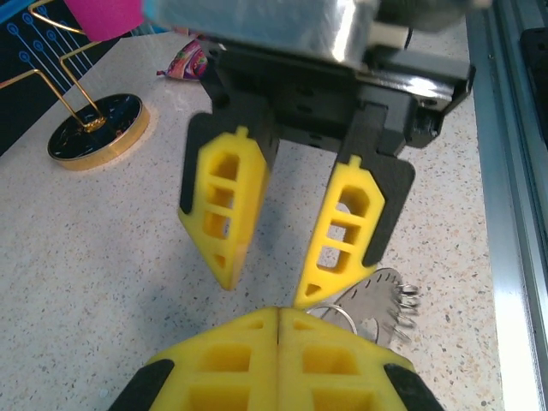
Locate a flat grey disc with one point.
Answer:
(377, 300)

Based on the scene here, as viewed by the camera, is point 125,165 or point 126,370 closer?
point 126,370

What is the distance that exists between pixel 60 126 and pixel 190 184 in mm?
517

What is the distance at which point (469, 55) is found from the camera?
425 millimetres

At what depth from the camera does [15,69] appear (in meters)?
0.573

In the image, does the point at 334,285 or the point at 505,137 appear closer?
the point at 334,285

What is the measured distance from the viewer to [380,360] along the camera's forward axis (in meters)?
0.065

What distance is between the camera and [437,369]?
221 mm

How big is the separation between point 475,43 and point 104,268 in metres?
0.537

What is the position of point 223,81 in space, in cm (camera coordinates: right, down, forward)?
(-1.9, -4.6, 12.5)

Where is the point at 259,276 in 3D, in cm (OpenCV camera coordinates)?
(-1.3, 6.4, 29.8)

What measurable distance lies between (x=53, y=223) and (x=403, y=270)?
409mm

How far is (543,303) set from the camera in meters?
0.232

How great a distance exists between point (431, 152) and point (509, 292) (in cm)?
15.1

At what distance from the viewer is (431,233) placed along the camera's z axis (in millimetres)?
282

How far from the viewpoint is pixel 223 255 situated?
13.0 centimetres

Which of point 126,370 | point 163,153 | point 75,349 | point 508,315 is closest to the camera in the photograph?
point 508,315

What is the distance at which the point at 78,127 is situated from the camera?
0.508 m
